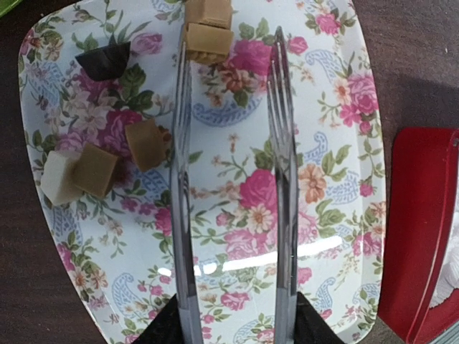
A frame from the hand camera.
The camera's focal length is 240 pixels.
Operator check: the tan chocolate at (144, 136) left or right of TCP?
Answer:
Going by the photo, left.
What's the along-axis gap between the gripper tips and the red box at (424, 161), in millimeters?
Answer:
61 millimeters ahead.
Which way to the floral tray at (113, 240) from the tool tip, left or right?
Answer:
Going by the photo, left.
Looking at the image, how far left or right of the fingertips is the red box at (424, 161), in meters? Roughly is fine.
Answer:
My estimate is 0.13 meters to the right.
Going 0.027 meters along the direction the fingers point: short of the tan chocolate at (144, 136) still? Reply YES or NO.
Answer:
YES
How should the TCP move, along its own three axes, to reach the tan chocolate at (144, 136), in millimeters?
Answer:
Go 46 millimeters to the left, 60 millimeters up and 46 millimeters forward.
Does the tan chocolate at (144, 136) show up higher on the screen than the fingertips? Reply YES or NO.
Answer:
YES.
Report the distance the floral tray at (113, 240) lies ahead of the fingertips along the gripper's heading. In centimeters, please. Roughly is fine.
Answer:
4 centimeters from the fingertips.
